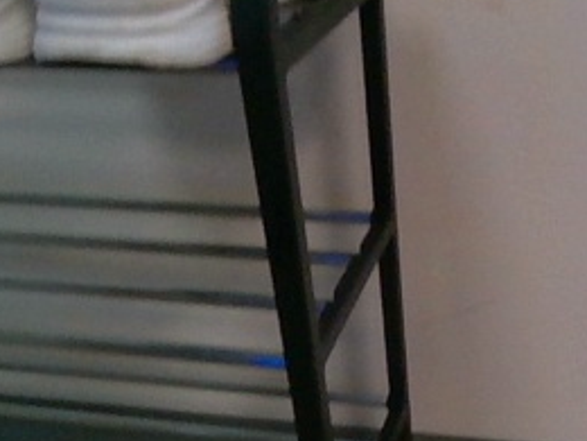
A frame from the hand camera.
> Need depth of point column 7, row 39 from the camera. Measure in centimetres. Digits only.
43.7
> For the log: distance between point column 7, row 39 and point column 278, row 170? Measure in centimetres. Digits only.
14.5
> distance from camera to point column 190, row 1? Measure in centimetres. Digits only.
39.7
